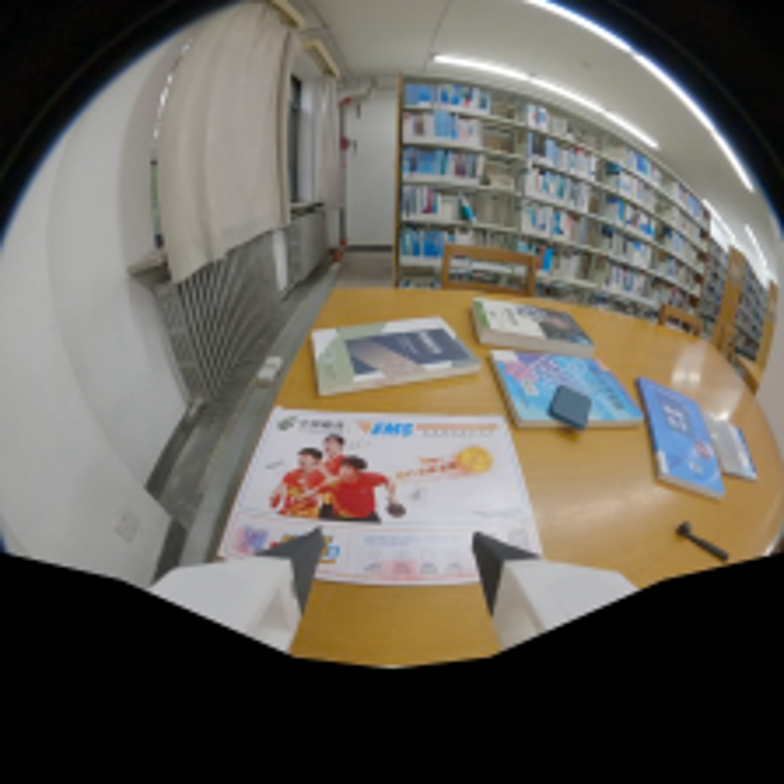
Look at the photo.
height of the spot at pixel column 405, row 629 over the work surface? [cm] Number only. 0.0
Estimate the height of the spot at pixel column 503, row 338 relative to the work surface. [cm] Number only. 1.8
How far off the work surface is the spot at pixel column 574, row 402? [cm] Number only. 2.1
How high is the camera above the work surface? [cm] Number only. 27.6
